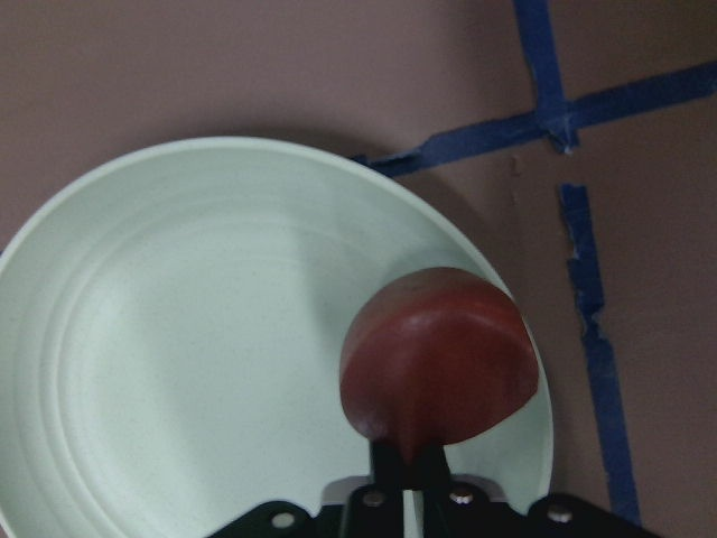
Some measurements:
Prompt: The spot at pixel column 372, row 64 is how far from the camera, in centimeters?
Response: 17.1 centimeters

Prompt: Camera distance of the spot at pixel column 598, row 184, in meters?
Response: 0.173 meters

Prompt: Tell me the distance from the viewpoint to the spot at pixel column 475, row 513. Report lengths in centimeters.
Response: 10.9 centimeters

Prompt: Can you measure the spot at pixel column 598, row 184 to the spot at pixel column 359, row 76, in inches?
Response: 3.4 inches

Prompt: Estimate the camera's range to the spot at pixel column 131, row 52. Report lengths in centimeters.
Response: 17.7 centimeters

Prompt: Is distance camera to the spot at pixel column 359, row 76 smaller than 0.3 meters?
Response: yes

